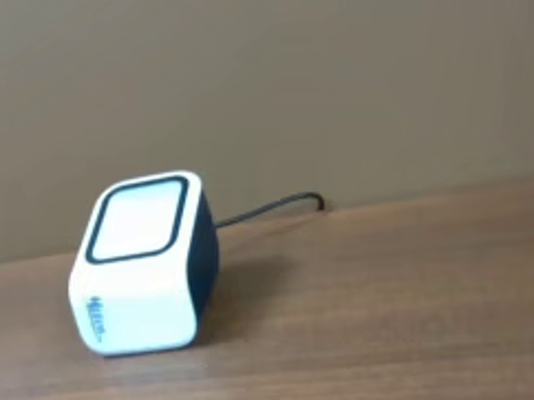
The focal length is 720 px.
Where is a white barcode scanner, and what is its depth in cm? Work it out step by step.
Location: (151, 253)
Edges: (70, 273), (217, 254)
Apparent size = √((217 - 70)² + (273 - 254)²) = 148 px
Real size ≈ 10.5 cm
Distance = focal length · real size / apparent size = 720 · 10.5 / 148 = 51.1 cm
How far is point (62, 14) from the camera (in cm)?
59.2
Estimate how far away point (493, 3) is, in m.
0.534
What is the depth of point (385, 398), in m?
0.399
